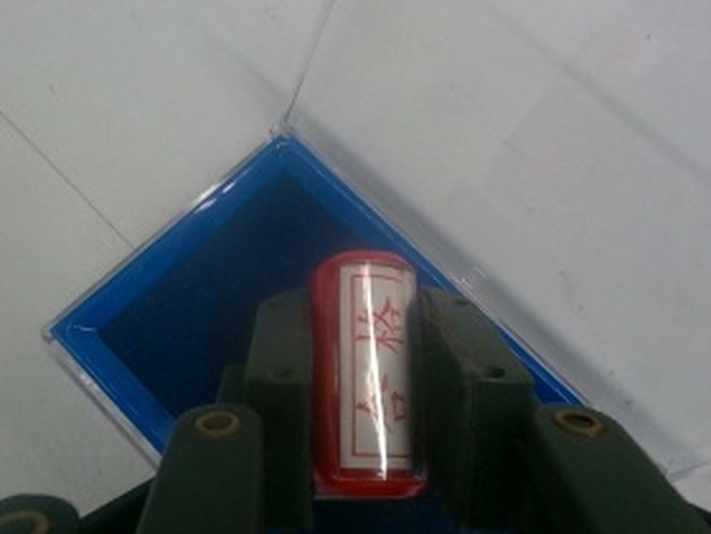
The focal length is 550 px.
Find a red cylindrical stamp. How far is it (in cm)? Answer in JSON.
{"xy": [364, 280], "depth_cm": 9.2}
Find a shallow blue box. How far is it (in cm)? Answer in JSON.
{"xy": [151, 336], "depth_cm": 13.9}
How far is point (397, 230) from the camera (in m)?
0.17
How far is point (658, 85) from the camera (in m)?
0.19
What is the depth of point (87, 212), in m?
0.16
